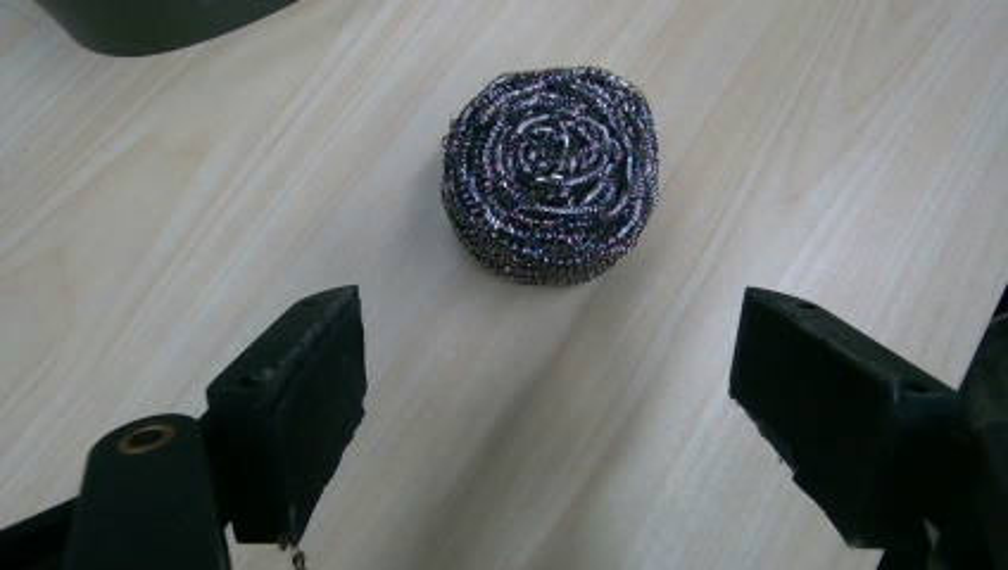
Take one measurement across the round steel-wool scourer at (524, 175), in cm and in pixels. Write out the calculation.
Actual size ~ 5.3 cm
Edge pixels: (445, 175), (657, 175)
Size in the image = 657 - 445 = 212 px
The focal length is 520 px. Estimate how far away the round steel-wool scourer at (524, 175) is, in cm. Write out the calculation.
Distance from the camera = focal length * actual size / size in the image = 520 * 5.3 / 212 = 13.0 cm
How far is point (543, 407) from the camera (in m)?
0.150
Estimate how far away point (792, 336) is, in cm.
8.2
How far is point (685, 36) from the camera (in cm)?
18.2
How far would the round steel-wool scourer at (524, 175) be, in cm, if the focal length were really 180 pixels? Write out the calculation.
Distance from the camera = focal length * actual size / size in the image = 180 * 5.3 / 212 = 4.5 cm
